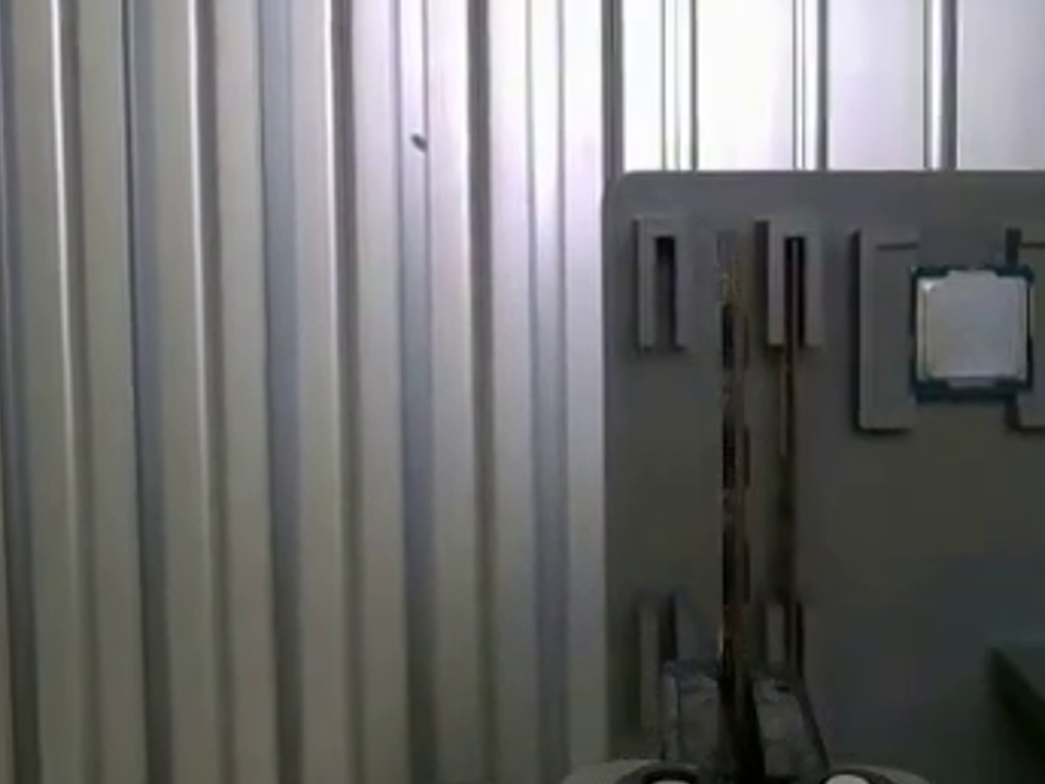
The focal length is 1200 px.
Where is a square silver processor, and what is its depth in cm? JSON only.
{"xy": [970, 311], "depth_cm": 34.3}
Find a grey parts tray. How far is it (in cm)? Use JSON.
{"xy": [970, 512], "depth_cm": 35.8}
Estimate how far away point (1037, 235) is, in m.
0.34
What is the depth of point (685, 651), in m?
0.35
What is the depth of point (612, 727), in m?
0.36
